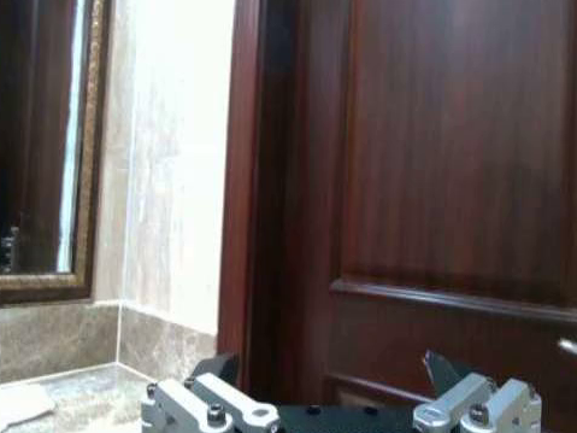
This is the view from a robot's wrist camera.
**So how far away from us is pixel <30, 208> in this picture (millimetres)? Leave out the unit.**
1545

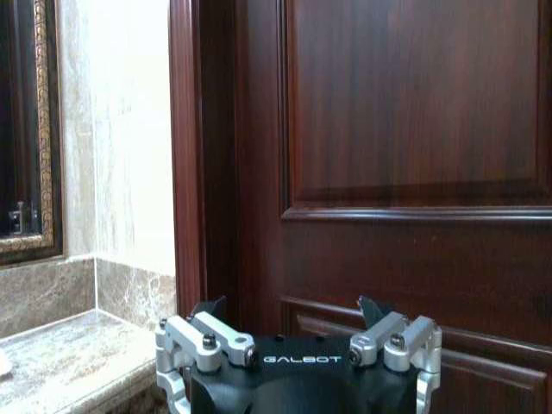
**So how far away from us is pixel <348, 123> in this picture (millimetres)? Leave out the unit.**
499

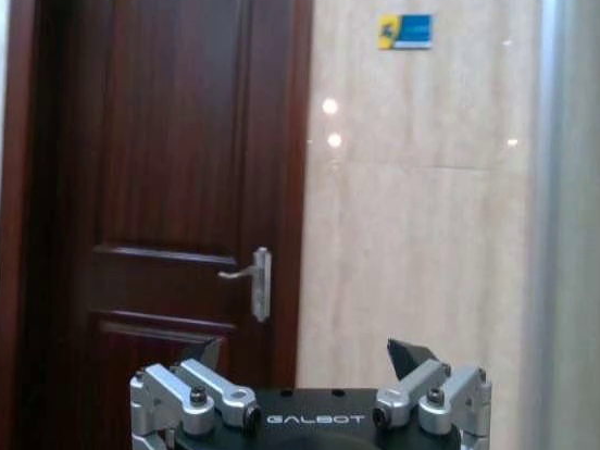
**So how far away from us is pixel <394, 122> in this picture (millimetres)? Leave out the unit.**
846

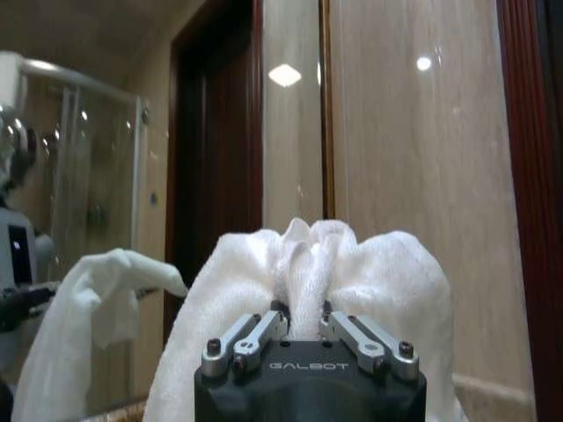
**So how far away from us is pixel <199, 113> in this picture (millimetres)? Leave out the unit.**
1607

